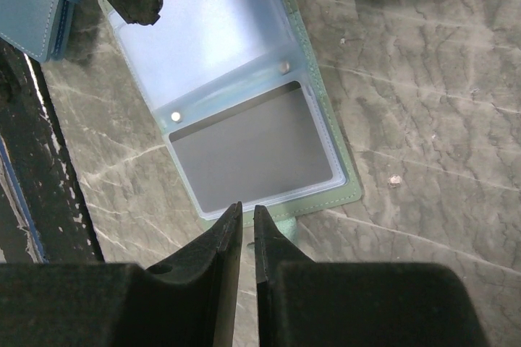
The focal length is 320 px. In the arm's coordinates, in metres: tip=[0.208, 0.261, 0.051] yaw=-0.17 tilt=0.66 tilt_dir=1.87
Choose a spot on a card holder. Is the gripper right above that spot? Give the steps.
Card holder: pixel (222, 64)
Where the gripper would land: (270, 187)
Gap right in the picture: about -0.025 m
Gap up in the picture: about 0.067 m
Picture right, in the arm's axes = (cos(yaw), sin(yaw)) = (cos(-0.17), sin(-0.17)) = (0.986, -0.169)
Picture up, in the arm's axes = (-sin(yaw), cos(yaw)) = (0.169, 0.986)
Move = gap right * picture right + gap up * picture up = -0.025 * (0.986, -0.169) + 0.067 * (0.169, 0.986) = (-0.013, 0.070) m
Goal = tip + move = (0.208, 0.261) + (-0.013, 0.070) = (0.195, 0.331) m
Distance to move = sqrt((-0.013)^2 + 0.070^2) = 0.071 m
Lined up (within 0.02 m)? 0.071 >= 0.02, so no
